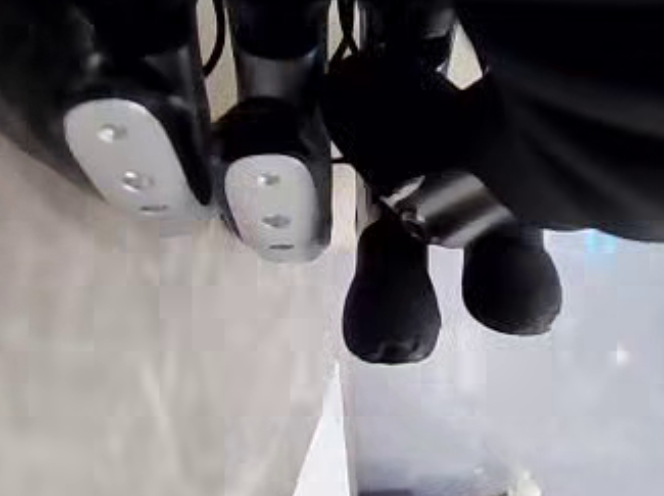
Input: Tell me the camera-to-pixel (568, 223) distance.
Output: 8.2 centimetres
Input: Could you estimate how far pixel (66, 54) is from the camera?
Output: 9.3 centimetres
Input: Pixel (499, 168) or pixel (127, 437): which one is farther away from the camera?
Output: pixel (127, 437)
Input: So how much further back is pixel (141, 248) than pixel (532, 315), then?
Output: 4.0 centimetres
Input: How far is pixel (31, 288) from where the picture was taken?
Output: 10.1 centimetres
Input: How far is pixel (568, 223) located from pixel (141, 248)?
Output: 8.8 centimetres
